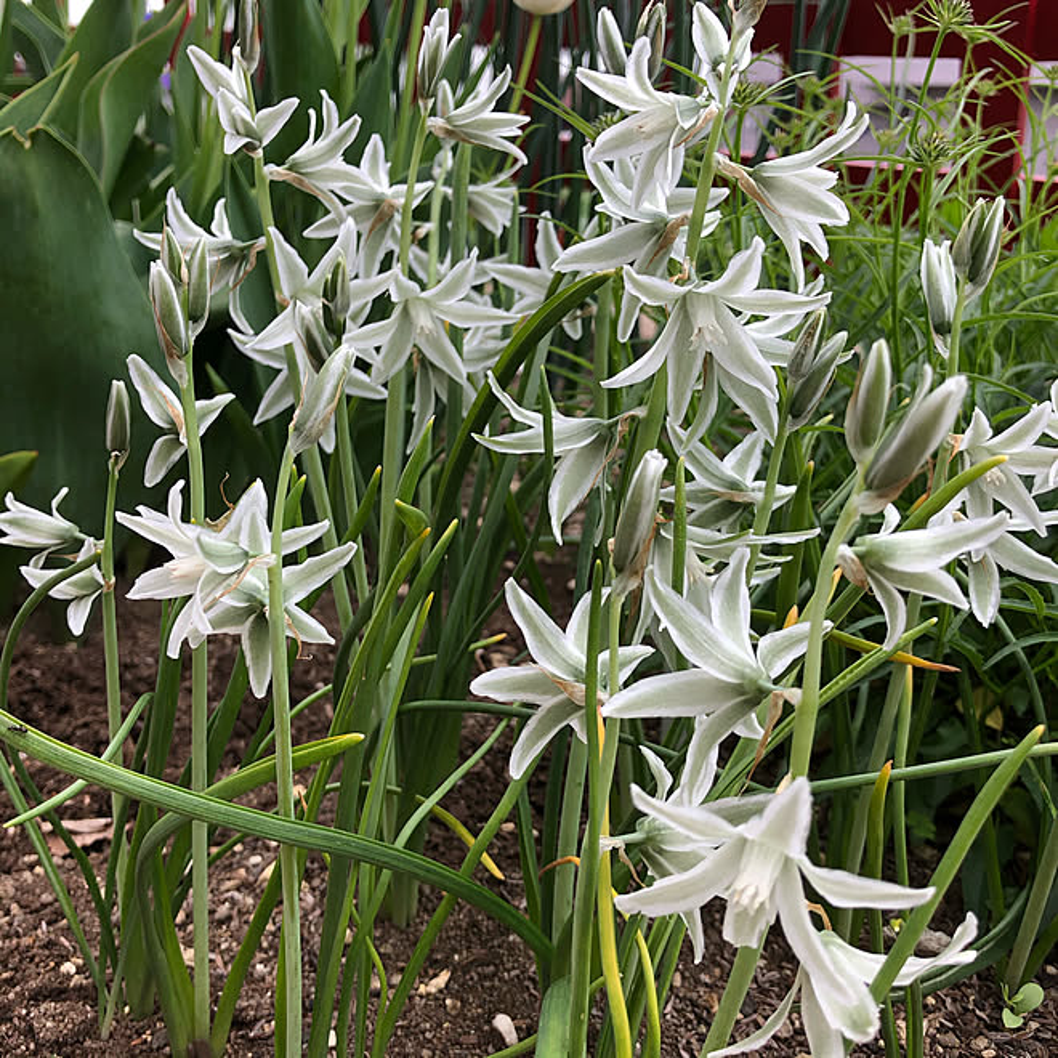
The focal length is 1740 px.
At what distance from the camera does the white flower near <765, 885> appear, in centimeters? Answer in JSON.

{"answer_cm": 31.3}

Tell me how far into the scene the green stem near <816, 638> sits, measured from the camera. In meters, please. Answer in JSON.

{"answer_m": 0.328}

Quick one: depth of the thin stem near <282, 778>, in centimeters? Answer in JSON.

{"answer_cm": 41.5}

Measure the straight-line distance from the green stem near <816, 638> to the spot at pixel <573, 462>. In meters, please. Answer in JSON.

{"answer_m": 0.149}

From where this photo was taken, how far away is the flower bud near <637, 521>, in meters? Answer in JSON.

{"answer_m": 0.346}

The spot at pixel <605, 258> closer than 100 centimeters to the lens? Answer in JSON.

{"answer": true}

